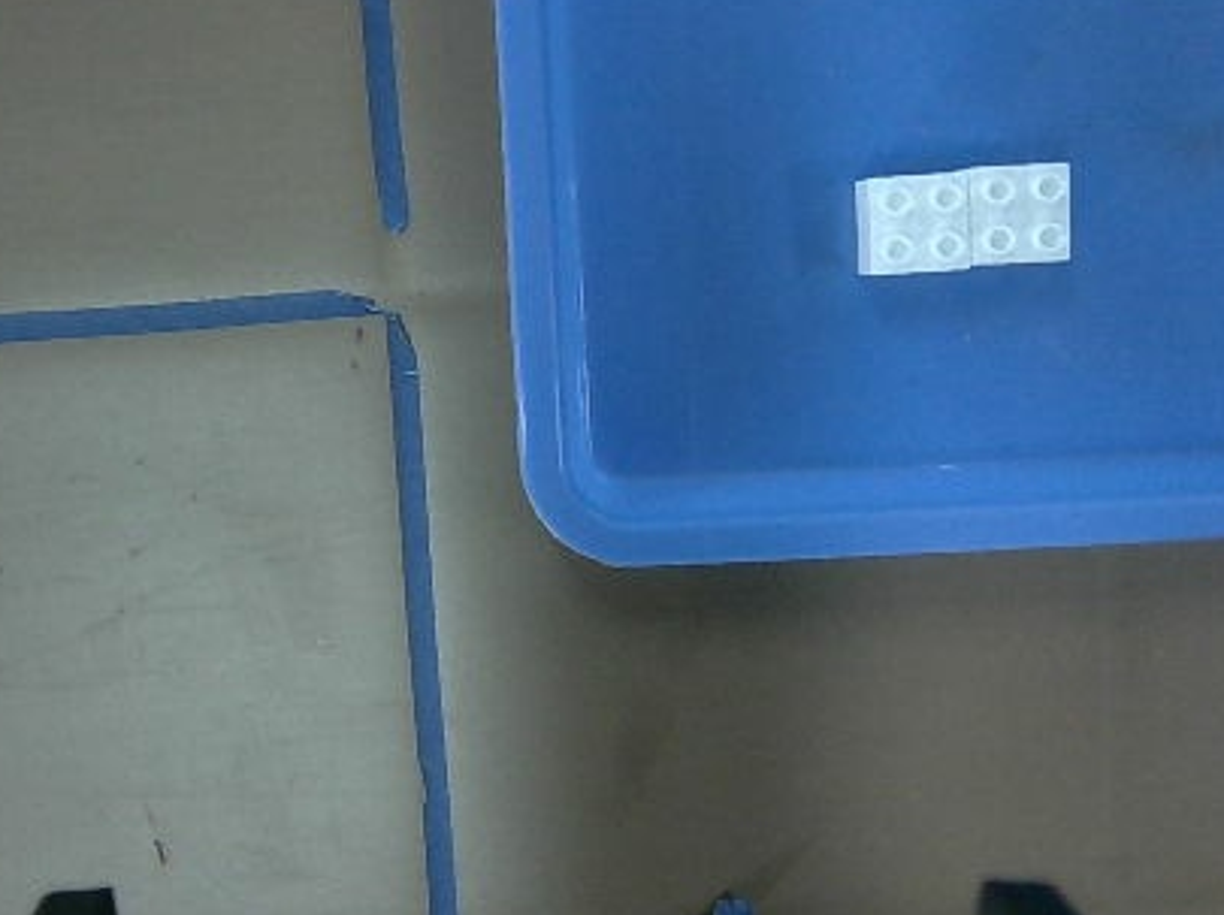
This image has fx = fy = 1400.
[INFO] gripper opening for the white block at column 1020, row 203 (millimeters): 32
